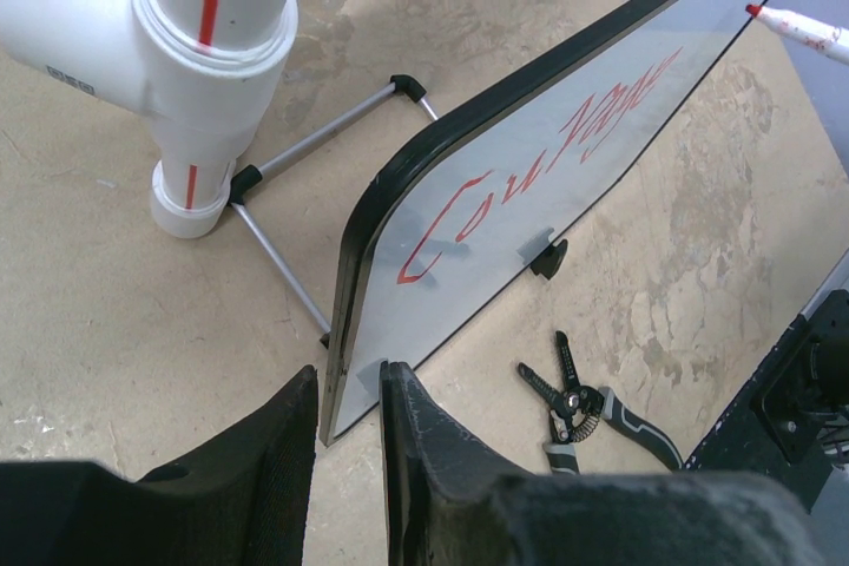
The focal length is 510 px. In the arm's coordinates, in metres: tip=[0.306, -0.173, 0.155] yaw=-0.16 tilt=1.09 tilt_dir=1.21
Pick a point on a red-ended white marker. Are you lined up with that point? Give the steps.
Red-ended white marker: at (840, 44)
Where the gripper would land if lowered straight down: (269, 382)
Gap right in the image ~ 0.173 m
Gap up in the image ~ 0.125 m
Image right, in the arm's axes = (cos(yaw), sin(yaw)) = (cos(-0.16), sin(-0.16)) = (0.987, -0.159)
Image up, in the arm's axes = (-sin(yaw), cos(yaw)) = (0.159, 0.987)
Move = gap right * image right + gap up * image up = 0.173 * (0.987, -0.159) + 0.125 * (0.159, 0.987) = (0.191, 0.096) m
Target = tip + move = (0.306, -0.173) + (0.191, 0.096) = (0.497, -0.077) m
Distance to move = sqrt(0.191**2 + 0.096**2) = 0.214 m
Lined up (within 0.02 m)? 0.214 >= 0.02, so no
